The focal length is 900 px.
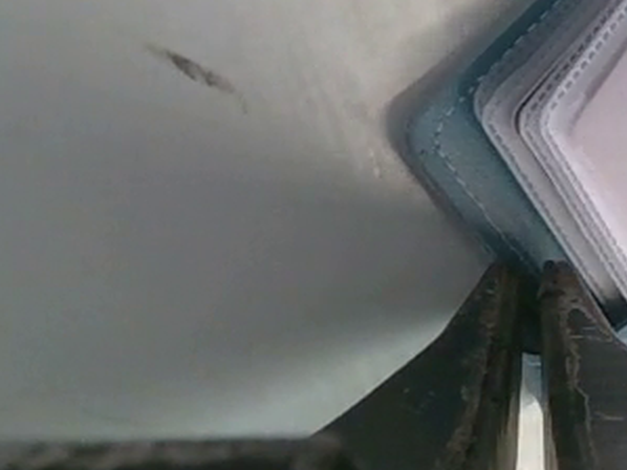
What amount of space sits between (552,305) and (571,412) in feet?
0.12

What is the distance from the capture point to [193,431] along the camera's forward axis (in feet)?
0.45

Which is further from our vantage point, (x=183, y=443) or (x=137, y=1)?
(x=137, y=1)

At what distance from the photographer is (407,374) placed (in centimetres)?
9.7

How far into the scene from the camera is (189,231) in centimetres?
12.6

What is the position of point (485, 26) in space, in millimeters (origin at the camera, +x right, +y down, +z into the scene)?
(26, -32, 134)

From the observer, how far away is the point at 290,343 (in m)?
0.14

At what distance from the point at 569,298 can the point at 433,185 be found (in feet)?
0.10

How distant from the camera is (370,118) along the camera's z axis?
13.1 cm

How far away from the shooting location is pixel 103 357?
12.7cm

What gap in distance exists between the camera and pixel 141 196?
0.12m

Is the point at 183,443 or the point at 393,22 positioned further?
the point at 393,22

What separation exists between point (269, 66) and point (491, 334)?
0.05 m

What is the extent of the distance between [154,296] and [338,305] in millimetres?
27

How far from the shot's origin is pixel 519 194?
0.14 m

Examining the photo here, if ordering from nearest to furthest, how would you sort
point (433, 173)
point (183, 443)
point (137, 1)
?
point (183, 443) → point (137, 1) → point (433, 173)

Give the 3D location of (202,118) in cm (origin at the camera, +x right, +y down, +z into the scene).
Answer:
(-1.3, -1.5, 12.2)

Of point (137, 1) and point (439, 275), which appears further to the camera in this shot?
point (439, 275)

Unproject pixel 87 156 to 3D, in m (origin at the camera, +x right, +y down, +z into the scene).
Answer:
(-0.026, -0.010, 0.118)

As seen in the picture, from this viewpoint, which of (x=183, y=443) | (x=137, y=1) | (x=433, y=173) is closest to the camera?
(x=183, y=443)

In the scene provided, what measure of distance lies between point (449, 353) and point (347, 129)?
4.1cm

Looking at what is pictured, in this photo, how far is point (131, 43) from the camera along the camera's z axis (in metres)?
0.12

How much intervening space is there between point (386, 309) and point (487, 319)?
33 mm
